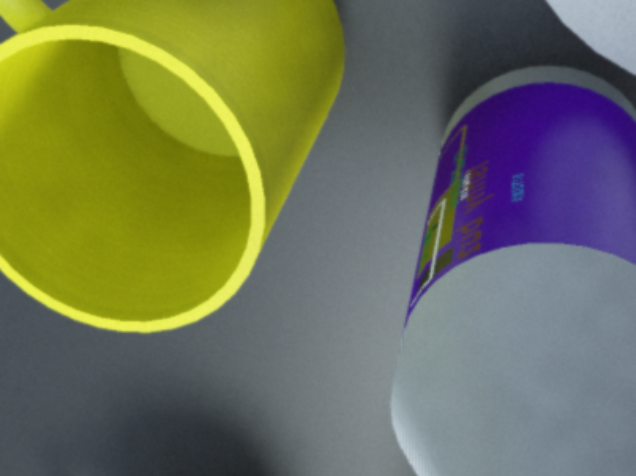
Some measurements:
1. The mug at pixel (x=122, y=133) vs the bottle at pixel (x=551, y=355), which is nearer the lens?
bottle
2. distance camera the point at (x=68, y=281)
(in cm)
24.4
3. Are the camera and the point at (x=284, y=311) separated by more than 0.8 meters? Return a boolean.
False
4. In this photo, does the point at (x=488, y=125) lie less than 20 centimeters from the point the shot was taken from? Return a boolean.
False
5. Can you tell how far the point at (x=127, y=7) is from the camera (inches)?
8.3
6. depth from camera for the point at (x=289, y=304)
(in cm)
35.7
